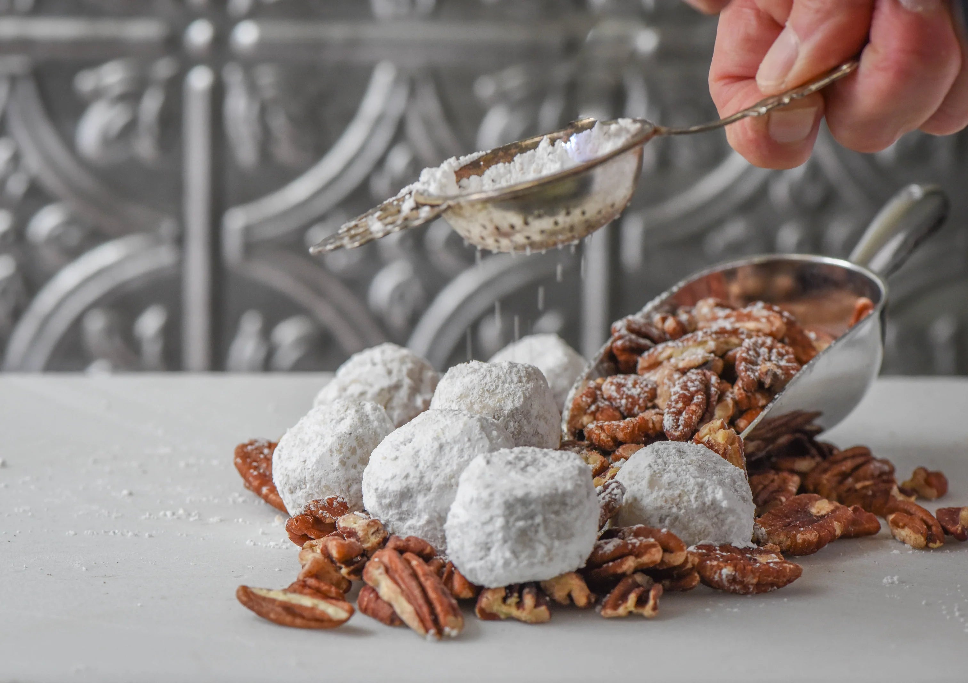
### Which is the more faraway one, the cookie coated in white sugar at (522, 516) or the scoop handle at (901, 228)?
scoop handle

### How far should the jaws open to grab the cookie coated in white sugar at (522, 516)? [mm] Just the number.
35

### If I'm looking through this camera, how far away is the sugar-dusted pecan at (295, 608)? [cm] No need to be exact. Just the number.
33

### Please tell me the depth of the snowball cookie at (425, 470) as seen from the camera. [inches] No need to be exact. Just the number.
14

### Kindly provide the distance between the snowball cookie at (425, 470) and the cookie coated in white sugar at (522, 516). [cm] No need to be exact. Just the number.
3

